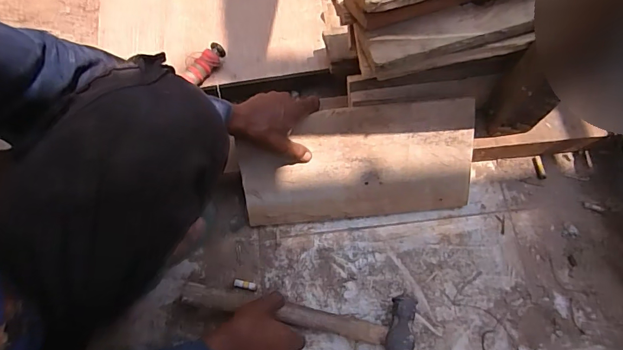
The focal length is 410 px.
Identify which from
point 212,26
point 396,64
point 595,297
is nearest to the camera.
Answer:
point 396,64

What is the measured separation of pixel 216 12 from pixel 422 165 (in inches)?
17.97

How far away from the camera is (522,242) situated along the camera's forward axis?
0.641 metres

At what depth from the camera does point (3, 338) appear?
30.1cm

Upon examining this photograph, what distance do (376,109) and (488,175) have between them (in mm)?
237

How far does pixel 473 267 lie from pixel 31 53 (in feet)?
1.997

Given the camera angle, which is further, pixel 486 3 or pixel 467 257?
pixel 467 257

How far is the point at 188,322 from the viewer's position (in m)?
0.608

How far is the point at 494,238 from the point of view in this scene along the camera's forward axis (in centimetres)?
64.6

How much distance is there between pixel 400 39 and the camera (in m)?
0.480

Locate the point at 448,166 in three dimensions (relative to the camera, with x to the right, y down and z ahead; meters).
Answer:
(0.204, -0.013, 0.617)

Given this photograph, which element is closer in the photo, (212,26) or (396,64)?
(396,64)

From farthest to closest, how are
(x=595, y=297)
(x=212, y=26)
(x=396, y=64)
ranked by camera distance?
(x=212, y=26)
(x=595, y=297)
(x=396, y=64)

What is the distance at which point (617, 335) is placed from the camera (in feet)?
1.948

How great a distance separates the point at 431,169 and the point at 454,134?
2.41 inches

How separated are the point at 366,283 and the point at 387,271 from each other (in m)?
0.036

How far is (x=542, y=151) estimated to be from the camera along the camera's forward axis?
0.673m

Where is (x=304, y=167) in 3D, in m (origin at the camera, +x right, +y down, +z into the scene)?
(-0.011, -0.011, 0.612)

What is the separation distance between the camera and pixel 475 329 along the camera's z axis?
60.3 centimetres

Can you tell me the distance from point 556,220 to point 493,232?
0.100m

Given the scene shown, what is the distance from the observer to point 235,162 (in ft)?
2.043

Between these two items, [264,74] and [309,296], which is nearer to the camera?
[309,296]

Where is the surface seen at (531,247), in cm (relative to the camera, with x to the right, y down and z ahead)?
(34.0, 11.2, 63.8)
